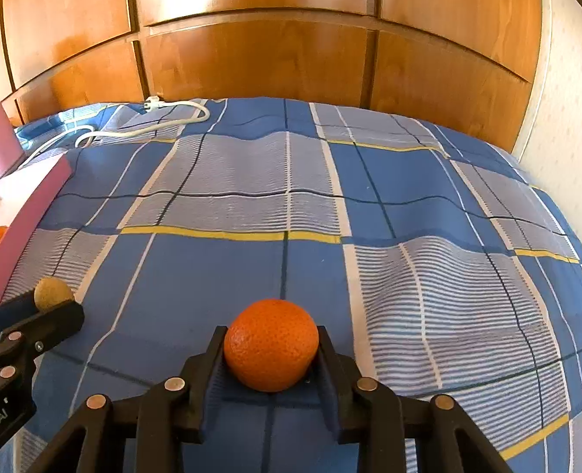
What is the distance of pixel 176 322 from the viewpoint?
12.5 cm

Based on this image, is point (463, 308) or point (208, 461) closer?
point (208, 461)

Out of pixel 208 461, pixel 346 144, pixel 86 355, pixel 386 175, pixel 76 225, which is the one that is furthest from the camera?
pixel 346 144

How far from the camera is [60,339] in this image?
3.41 inches

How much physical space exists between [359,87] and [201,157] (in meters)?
0.307

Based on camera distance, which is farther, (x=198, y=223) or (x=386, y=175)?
(x=386, y=175)

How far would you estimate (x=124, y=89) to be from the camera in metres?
0.371

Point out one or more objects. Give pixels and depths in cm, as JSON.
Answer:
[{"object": "orange", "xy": [271, 345], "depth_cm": 8.8}, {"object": "wooden panelled wall", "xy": [276, 46], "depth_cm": 34.8}]

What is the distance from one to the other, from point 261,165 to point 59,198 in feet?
0.738

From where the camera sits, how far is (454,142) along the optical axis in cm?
33.9

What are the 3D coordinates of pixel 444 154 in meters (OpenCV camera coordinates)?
(0.201, -0.111, 0.297)

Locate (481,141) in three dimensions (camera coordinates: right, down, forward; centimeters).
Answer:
(35.1, -18.3, 37.9)

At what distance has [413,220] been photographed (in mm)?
197

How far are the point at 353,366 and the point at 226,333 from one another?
51mm

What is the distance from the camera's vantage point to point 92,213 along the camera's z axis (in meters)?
0.193

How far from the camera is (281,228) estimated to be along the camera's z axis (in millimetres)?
182

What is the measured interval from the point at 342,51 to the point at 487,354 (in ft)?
1.436

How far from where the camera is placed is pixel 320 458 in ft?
0.261
